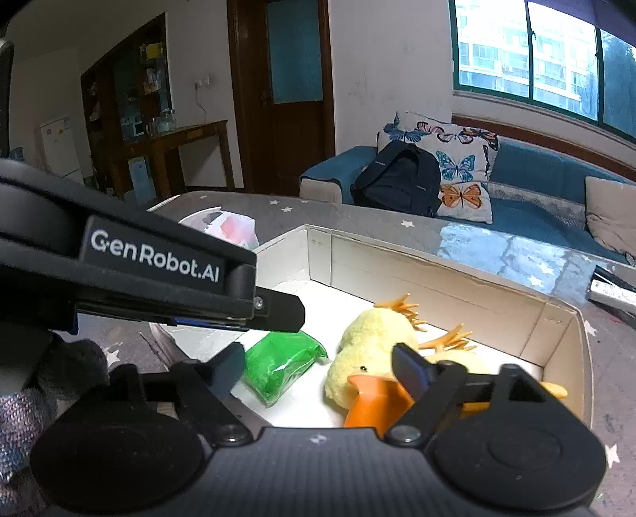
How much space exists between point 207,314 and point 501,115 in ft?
7.66

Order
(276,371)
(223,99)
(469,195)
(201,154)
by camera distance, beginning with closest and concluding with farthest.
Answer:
(276,371), (469,195), (223,99), (201,154)

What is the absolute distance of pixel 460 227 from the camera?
0.45 meters

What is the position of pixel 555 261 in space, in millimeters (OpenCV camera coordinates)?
(366, -21, 347)

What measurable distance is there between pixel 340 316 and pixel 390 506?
9.80 inches

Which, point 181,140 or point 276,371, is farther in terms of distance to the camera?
point 181,140

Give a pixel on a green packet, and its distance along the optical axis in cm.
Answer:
(280, 368), 20.5 cm

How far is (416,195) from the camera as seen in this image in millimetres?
1180

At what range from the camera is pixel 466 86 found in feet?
5.59

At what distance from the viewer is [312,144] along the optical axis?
83.30 inches

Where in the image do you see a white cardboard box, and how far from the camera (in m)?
(437, 275), 0.240 m

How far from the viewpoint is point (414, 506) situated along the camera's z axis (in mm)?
35

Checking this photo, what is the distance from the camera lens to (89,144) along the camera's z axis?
2.86 m

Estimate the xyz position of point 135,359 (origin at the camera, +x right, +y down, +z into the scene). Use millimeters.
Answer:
(-181, 84, 243)

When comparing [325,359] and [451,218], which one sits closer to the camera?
[325,359]

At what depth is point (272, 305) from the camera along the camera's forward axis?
0.12 m

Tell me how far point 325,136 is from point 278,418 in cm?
200.6

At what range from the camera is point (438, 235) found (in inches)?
16.73

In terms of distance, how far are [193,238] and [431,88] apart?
193.2 centimetres
